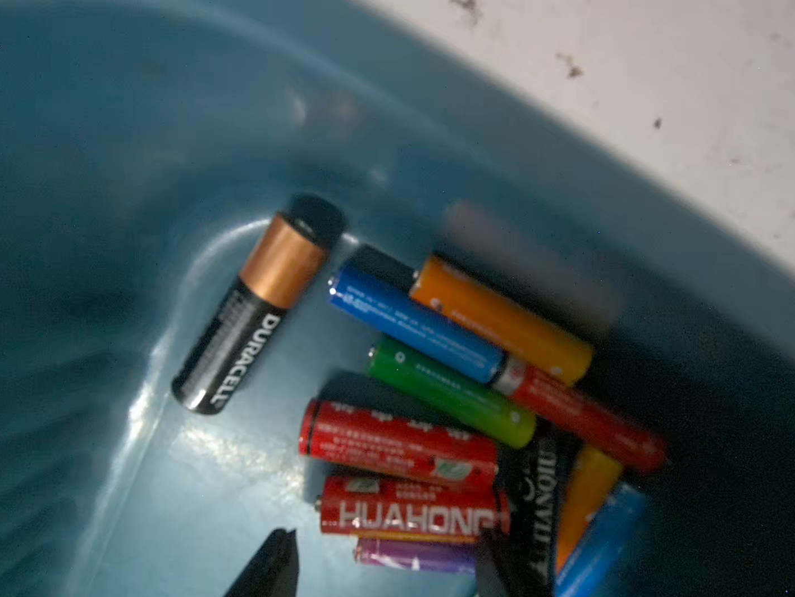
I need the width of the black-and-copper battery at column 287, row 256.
My estimate is 0.5 inches.
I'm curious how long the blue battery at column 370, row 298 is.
Approximately 1.7 inches.
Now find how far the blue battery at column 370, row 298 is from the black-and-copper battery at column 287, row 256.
Straight line: 0.8 inches.
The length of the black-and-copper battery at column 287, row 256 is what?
Probably 2.2 inches.
